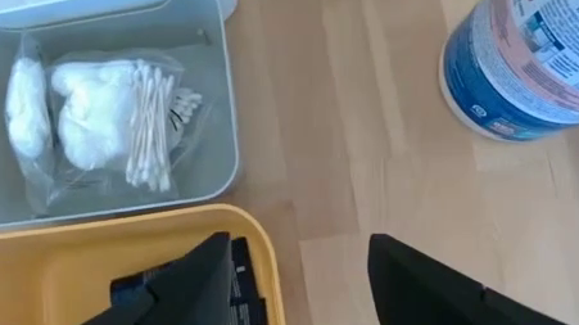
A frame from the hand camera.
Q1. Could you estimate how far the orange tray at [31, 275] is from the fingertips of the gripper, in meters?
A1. The distance separating the orange tray from the fingertips is 0.284 metres.

